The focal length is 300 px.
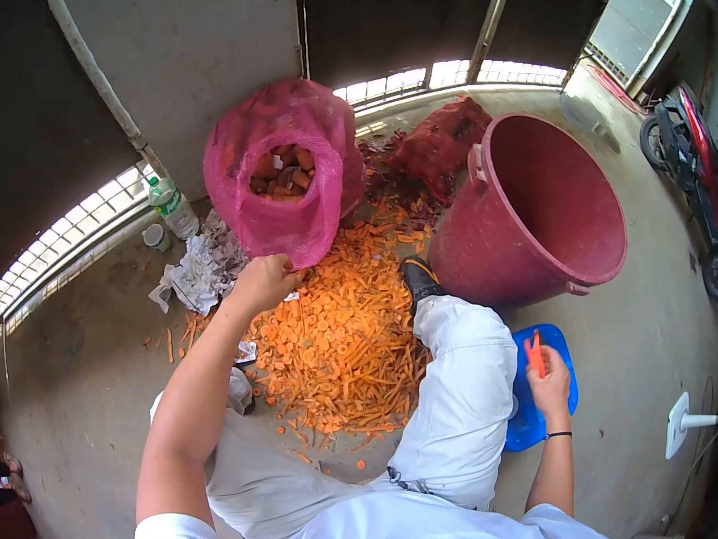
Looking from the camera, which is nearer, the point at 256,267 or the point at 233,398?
the point at 256,267

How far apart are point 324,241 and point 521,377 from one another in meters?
0.562

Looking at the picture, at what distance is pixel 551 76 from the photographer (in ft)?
5.017

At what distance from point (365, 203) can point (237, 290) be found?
2.389 feet

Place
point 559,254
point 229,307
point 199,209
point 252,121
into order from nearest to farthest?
point 229,307 < point 252,121 < point 559,254 < point 199,209

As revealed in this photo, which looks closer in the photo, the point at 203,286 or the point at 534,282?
the point at 534,282

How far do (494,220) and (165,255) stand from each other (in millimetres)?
1057

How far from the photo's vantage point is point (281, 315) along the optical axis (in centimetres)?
83.9

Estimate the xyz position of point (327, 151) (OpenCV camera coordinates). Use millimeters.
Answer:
(-66, -259, 611)

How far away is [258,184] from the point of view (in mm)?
699

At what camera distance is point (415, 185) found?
1.087 m

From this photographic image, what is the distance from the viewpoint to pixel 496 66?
132.4cm

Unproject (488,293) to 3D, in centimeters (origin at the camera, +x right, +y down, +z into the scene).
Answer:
(32.0, 5.8, 68.2)

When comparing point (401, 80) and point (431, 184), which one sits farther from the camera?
point (401, 80)

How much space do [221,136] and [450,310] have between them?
66.6 centimetres

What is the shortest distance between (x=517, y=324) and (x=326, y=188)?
31.22 inches

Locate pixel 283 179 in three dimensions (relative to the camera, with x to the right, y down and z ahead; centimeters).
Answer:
(-19.7, -23.6, 73.7)

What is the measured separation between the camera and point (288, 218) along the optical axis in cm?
70.6

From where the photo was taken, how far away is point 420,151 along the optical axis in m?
1.011

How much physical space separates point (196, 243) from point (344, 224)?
0.502 meters

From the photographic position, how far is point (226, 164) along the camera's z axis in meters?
0.652

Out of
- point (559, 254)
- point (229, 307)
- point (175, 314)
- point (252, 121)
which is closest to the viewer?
point (229, 307)

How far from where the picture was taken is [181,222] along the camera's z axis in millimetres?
929
